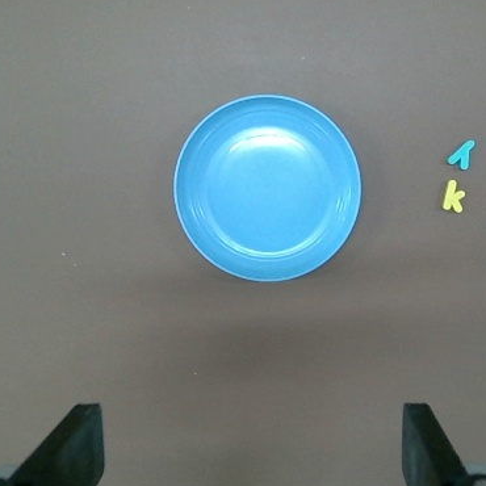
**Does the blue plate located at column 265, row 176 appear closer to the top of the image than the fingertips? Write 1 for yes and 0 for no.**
1

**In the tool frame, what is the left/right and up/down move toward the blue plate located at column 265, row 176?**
0.5 inches left, 3.0 inches up

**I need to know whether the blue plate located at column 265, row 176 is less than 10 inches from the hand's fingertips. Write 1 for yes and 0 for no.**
0

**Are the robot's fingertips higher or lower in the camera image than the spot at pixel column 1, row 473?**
higher

